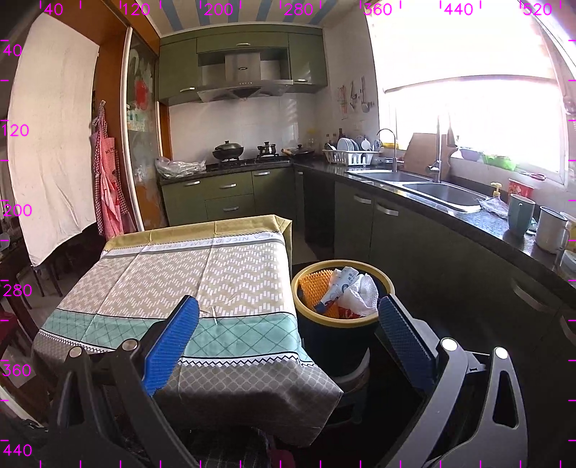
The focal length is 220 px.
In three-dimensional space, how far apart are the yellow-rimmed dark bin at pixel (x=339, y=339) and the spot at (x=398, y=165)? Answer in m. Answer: 1.244
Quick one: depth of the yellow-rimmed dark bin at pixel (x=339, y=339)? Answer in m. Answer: 0.396
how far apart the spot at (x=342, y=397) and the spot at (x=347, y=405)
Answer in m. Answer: 0.069
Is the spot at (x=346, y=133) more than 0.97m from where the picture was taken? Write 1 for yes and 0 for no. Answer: 1
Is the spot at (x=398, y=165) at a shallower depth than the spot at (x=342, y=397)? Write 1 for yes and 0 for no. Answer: 0
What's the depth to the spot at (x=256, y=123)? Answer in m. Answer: 2.260
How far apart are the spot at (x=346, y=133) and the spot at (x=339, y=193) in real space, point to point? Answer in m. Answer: 1.079
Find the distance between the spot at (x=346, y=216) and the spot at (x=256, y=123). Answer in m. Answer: 1.736
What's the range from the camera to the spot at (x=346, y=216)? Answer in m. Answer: 1.158
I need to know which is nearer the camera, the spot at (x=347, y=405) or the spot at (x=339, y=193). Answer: spot at (x=347, y=405)
